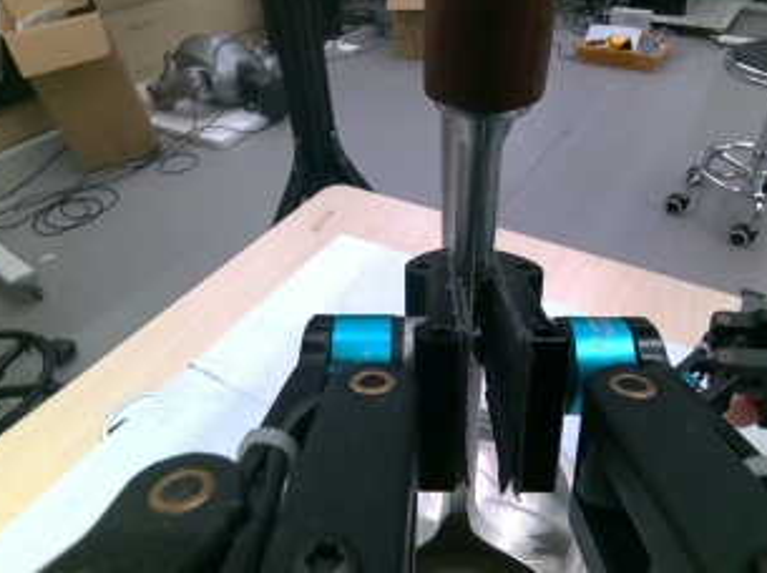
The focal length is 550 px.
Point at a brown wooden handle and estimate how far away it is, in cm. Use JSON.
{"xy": [491, 6], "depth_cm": 7.7}
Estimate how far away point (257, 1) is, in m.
2.995
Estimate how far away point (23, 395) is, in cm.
109.0
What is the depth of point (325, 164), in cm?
133.0
